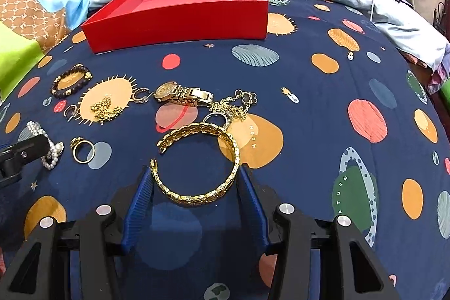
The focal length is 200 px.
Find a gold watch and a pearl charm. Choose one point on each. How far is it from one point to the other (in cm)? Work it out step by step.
Gold watch: pixel (173, 93), depth ~ 16.8 cm
Pearl charm: pixel (56, 149), depth ~ 15.2 cm
Offset in the image plane ~ 11.8 cm
Depth offset = 16.8 - 15.2 = 1.6 cm
Distance = sqrt(offset in the image plane**2 + depth offset**2) = sqrt(11.8**2 + 1.6**2) = 11.9 cm
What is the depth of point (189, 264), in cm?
9.4
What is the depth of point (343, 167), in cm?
11.3
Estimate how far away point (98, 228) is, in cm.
6.0
